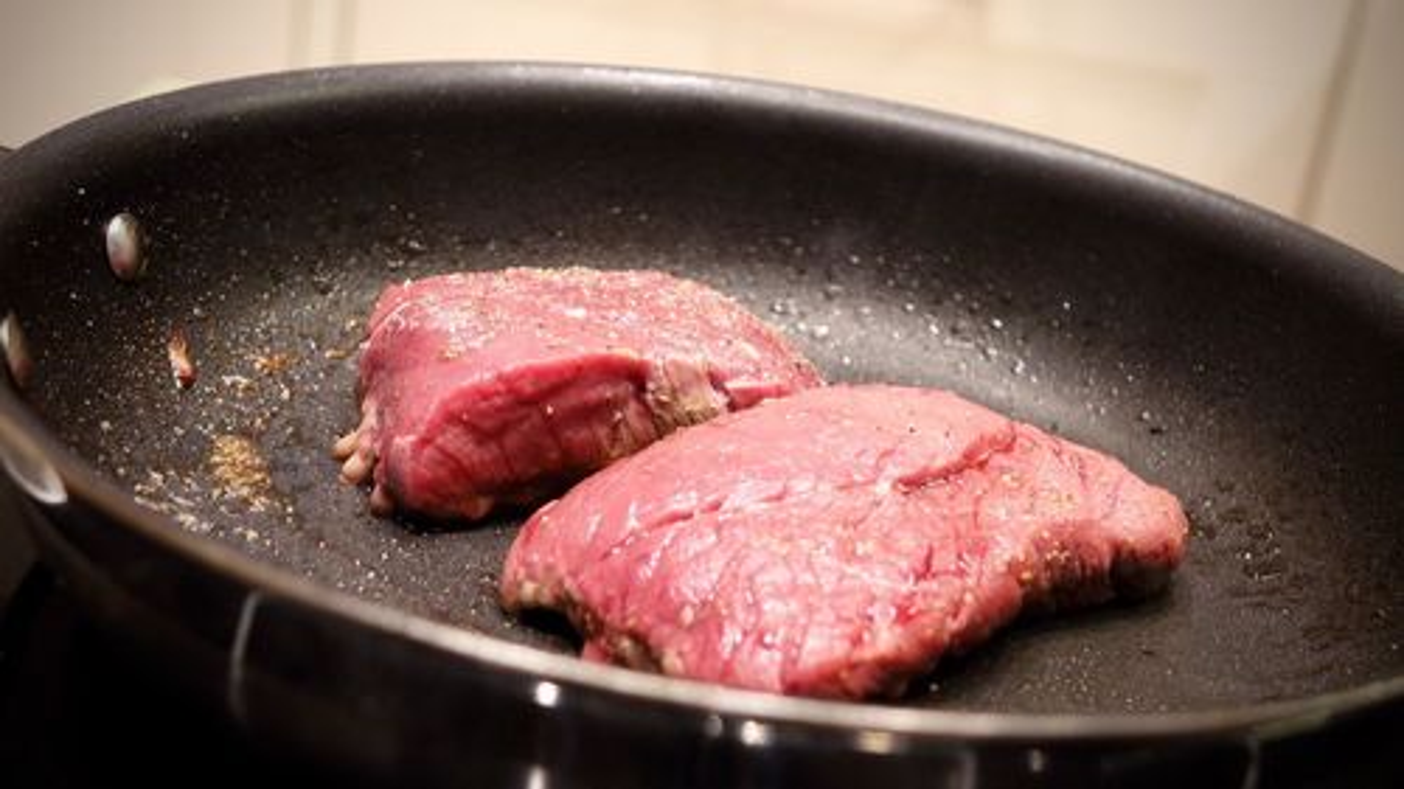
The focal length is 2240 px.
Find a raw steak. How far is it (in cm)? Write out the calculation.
Position in the image: (840, 543)
Opposite edges: (504, 571), (1177, 509)
Apparent size = √((1177 - 504)² + (571 - 509)²) = 676 px
Real size ≈ 12.5 cm
Depth = focal length · real size / apparent size = 2240 · 12.5 / 676 = 41.4 cm
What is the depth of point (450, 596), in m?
0.424
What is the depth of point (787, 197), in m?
0.542
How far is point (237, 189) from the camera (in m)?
0.489
